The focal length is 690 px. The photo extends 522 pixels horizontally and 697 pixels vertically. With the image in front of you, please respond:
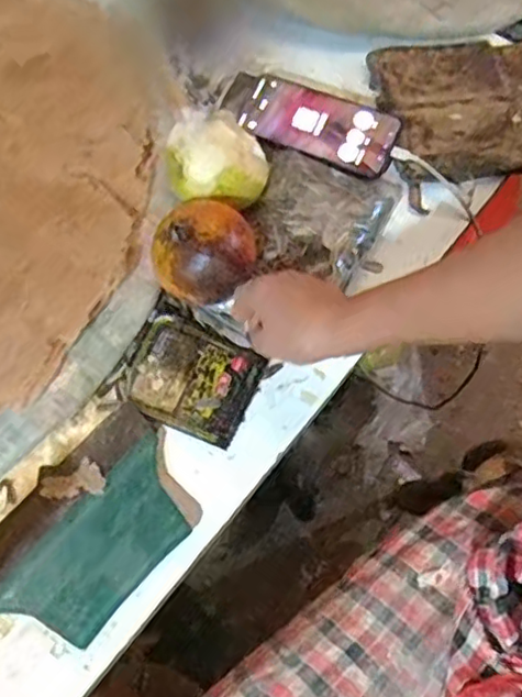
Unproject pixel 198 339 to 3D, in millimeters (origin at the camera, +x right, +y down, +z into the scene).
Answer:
(-56, -8, 625)

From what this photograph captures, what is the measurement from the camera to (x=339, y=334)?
48.8 cm

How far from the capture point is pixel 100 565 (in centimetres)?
54.5

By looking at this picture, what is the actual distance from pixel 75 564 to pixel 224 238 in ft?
0.95

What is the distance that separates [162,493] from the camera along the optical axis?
1.871ft

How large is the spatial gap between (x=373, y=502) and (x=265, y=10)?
840 mm

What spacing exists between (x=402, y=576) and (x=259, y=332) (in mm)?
220

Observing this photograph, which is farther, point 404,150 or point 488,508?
point 404,150

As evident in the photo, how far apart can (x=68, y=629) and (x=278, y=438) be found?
0.731 feet

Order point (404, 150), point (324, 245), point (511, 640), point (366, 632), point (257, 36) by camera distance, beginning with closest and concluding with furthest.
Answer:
1. point (511, 640)
2. point (366, 632)
3. point (324, 245)
4. point (404, 150)
5. point (257, 36)

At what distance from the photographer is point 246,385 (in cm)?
61.2

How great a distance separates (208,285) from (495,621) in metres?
0.36

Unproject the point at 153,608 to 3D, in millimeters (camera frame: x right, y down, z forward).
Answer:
(-85, 205, 545)

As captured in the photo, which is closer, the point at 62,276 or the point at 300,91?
the point at 62,276

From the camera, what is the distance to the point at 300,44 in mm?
763

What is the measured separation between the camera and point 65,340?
60.7 centimetres

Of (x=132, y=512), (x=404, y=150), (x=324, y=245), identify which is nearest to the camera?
(x=132, y=512)

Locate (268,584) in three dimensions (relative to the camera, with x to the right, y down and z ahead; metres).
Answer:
(0.014, 0.408, 1.185)

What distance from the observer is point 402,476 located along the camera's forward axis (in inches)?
50.20

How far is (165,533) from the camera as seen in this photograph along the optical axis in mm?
556

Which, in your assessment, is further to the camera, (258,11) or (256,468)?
(258,11)

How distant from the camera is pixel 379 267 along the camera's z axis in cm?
65.8

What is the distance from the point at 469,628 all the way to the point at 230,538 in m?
0.88
